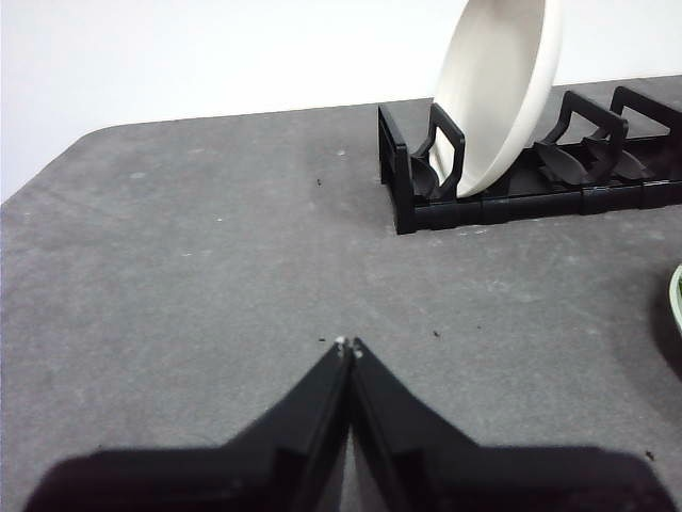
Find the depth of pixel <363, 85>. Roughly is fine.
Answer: It's roughly 730 millimeters from the lens.
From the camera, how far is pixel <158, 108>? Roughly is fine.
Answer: About 721 millimeters from the camera.
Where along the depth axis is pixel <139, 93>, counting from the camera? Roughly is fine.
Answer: I'd estimate 708 millimeters.
